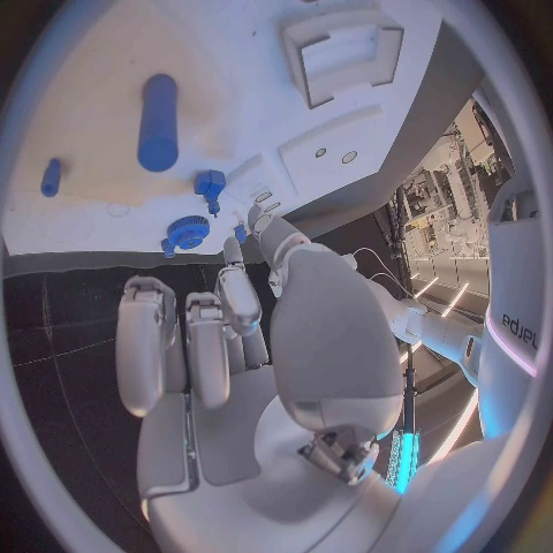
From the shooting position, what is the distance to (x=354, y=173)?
0.684 feet

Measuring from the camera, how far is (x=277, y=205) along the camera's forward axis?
0.762 ft

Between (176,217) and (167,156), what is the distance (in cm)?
14.7

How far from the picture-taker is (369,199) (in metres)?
0.389

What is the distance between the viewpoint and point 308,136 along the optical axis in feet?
0.399

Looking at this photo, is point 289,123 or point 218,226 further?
point 218,226

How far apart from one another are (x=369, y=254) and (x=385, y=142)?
1.848 ft

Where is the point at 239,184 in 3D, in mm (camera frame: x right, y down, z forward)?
(-35, -78, 153)

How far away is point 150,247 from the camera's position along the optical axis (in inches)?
7.71

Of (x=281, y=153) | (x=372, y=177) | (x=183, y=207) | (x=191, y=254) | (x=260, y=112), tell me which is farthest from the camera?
(x=191, y=254)

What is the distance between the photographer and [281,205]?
242 millimetres

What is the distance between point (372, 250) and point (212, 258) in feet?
2.148

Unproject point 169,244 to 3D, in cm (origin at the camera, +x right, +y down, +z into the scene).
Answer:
(-15.4, -3.7, 20.1)

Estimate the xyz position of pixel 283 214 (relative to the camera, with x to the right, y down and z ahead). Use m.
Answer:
(0.024, -0.096, 0.294)

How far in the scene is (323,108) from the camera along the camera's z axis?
0.098 m

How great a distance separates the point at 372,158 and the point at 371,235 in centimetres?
53.5

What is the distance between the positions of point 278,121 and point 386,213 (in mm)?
774

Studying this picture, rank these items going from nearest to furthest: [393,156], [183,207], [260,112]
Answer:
[260,112]
[183,207]
[393,156]

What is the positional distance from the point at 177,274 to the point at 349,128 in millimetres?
928

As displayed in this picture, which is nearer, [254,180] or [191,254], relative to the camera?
[254,180]

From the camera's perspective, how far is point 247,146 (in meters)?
0.118

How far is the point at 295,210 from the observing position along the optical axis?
0.294 m

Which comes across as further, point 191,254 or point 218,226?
point 191,254
